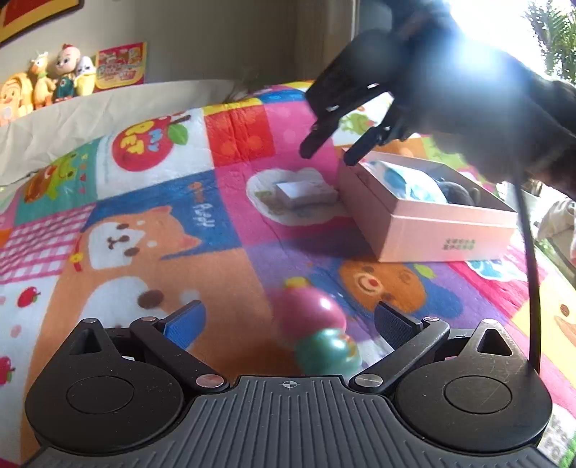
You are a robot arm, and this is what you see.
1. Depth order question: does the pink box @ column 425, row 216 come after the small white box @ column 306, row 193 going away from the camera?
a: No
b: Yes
a: No
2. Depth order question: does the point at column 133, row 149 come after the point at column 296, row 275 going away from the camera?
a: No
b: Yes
b: Yes
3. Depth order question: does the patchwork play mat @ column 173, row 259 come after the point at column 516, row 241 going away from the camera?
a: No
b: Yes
a: No
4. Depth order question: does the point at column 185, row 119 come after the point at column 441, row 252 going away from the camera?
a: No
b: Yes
b: Yes
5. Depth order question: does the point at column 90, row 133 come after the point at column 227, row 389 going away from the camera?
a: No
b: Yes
b: Yes
